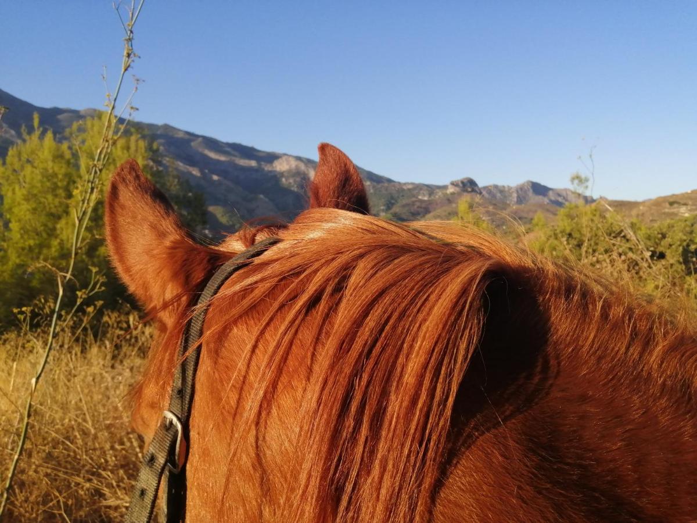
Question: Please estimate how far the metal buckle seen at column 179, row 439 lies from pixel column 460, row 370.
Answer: 0.175 m.

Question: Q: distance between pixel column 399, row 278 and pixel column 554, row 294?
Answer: 0.093 m.

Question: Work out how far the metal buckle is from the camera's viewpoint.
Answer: 0.345 m.

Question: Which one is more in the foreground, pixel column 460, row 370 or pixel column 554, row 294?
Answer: Pixel column 460, row 370.

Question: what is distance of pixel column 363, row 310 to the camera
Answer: 0.309 m.

